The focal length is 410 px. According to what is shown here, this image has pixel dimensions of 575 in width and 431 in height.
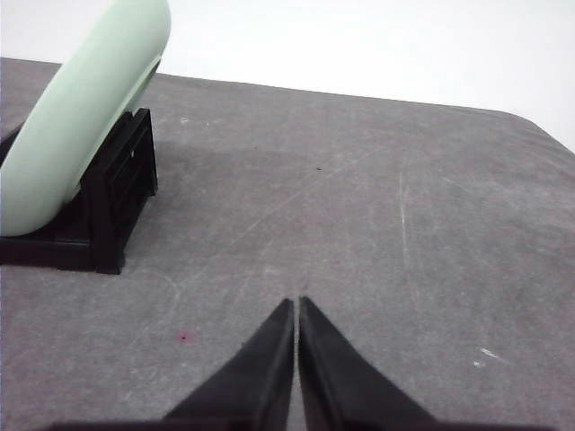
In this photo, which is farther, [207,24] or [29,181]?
[207,24]

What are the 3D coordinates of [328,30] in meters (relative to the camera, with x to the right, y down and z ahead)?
(0.051, -0.284, 0.631)

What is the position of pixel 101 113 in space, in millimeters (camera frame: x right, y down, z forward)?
(-101, -53, 214)

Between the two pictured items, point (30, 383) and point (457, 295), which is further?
point (457, 295)

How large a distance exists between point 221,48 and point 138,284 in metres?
0.48

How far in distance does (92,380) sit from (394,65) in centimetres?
60.7

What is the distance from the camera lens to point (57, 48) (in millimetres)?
652

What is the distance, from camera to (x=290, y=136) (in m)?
0.52

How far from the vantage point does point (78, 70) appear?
19.6 cm

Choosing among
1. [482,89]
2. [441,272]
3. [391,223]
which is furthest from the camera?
[482,89]

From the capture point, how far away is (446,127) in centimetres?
60.4

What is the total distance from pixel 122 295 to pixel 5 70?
53.5 centimetres

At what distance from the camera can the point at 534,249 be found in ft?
1.20

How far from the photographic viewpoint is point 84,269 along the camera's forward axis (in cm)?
28.3

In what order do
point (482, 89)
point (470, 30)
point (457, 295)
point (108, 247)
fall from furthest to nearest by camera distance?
point (482, 89) > point (470, 30) > point (457, 295) > point (108, 247)

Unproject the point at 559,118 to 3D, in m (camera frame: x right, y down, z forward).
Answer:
(0.447, -0.162, 0.692)

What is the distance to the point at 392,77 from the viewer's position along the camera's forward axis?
66.4cm

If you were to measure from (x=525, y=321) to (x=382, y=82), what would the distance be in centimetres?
48.0

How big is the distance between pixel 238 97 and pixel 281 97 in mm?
69

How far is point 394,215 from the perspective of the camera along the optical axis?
15.23 inches

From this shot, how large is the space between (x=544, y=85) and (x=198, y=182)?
592mm

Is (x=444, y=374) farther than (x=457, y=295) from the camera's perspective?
No

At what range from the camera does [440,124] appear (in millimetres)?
616
